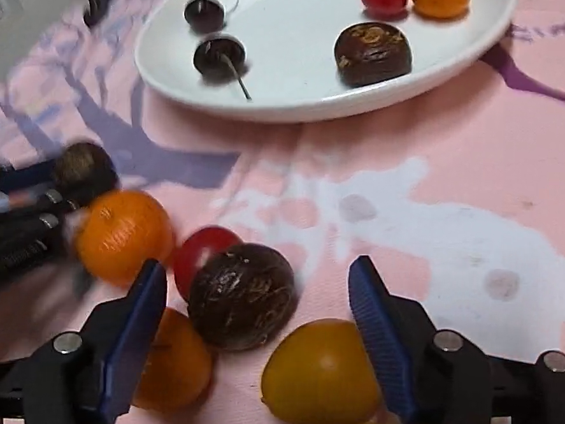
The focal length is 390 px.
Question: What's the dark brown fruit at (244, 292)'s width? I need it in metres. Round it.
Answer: 0.04 metres

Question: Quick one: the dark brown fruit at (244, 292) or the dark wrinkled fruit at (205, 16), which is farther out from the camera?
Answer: the dark wrinkled fruit

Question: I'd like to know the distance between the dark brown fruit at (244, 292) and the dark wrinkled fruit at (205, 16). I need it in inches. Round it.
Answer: 9 inches

